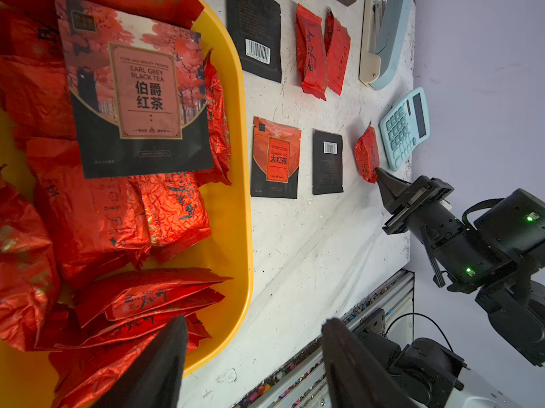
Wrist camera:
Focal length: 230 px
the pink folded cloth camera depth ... No pink folded cloth in this image
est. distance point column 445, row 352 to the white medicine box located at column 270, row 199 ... No white medicine box visible
lens-to-point column 368, row 221 distance ... 18.8 inches
range to the black Earl Grey sachet ... 5.3 inches
